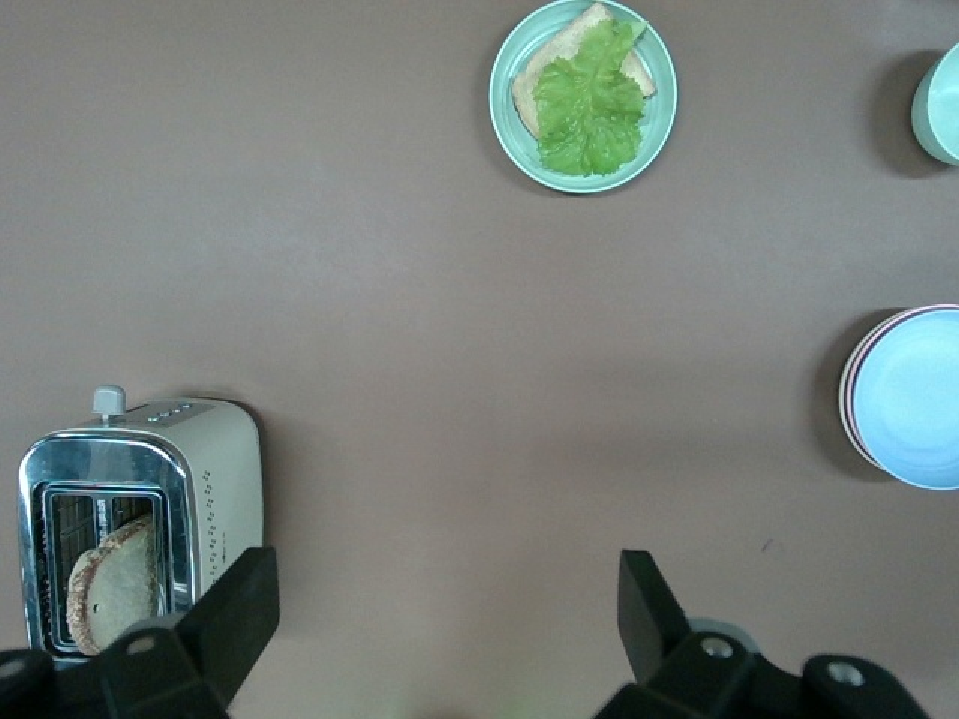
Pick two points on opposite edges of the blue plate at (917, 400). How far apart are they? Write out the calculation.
Physical span: about 18.2 cm
Edges: (905, 319), (905, 481)
Span in pixels = 481 - 319 = 162 px
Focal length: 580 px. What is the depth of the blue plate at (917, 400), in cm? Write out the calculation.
Depth = focal length * physical span / span in pixels = 580 * 18.2 / 162 = 65.2 cm
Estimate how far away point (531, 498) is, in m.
0.682
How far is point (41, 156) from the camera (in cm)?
62.7
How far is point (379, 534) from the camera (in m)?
0.686
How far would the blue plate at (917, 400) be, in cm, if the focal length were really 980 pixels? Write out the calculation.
Depth = focal length * physical span / span in pixels = 980 * 18.2 / 162 = 110.1 cm
